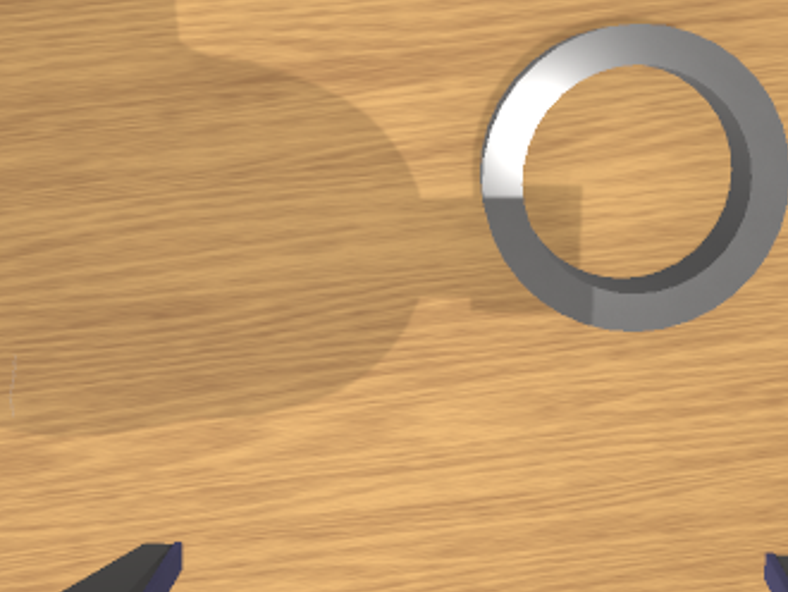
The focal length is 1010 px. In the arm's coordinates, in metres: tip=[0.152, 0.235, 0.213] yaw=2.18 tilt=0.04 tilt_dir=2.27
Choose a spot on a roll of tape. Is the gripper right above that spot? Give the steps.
Roll of tape: pixel (734, 225)
Spot straight below the gripper: (456, 258)
Offset right in the picture ≈ 0.093 m
Offset up in the picture ≈ 0.016 m
Picture right, in the arm's axes = (cos(yaw), sin(yaw)) = (cos(2.18), sin(2.18)) = (-0.572, 0.820)
Picture up, in the arm's axes = (-sin(yaw), cos(yaw)) = (-0.820, -0.572)
Move = offset right × picture right + offset up × picture up = 0.093 × (-0.572, 0.820) + 0.016 × (-0.820, -0.572) = (-0.066, 0.067) m
Target = tip + move = (0.152, 0.235) + (-0.066, 0.067) = (0.086, 0.302) m
Length of the move = √((-0.066)² + 0.067²) = 0.094 m
Lined up (within 0.02 m)? 0.094 ≥ 0.02, so no
